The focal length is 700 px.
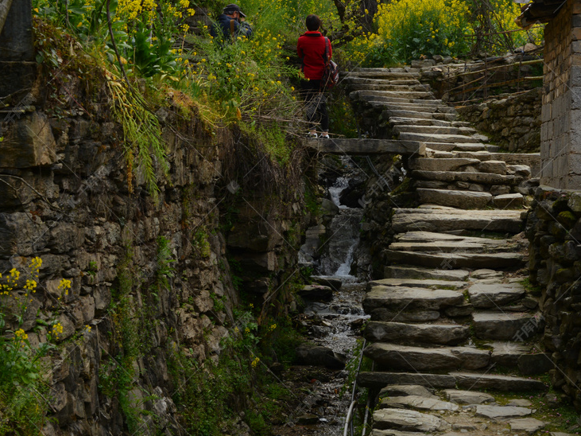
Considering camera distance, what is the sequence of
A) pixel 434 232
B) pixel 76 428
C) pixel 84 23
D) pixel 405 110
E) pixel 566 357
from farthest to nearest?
pixel 405 110, pixel 434 232, pixel 566 357, pixel 84 23, pixel 76 428

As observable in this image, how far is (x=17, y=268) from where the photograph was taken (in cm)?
353

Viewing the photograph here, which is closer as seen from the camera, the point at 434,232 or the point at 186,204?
the point at 186,204

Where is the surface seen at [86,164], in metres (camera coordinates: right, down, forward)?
(-1.19, -0.32, 4.24)

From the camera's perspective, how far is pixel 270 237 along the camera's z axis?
8163 mm

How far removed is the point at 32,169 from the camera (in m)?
3.65

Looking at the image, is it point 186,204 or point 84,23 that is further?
point 186,204

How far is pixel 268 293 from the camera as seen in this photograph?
8.41m

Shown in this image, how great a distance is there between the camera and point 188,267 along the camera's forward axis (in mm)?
6464

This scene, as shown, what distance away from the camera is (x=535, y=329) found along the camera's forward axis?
6.31 metres

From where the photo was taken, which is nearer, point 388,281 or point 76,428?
point 76,428

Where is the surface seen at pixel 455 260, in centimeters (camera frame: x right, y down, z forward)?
(182, 47, 762)

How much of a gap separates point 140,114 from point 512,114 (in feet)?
29.6

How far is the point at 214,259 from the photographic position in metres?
7.35

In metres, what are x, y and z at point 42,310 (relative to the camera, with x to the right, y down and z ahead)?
(-1.26, 0.47, 3.72)

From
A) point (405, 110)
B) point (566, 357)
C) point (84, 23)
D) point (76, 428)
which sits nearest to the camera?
point (76, 428)

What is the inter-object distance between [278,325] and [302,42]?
3.98 m

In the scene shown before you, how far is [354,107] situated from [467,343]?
800 centimetres

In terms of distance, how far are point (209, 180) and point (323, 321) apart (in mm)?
3691

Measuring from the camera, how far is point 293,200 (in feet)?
31.2

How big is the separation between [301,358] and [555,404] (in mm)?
3855

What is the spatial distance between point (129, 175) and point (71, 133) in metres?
0.86

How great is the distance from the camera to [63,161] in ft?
13.0
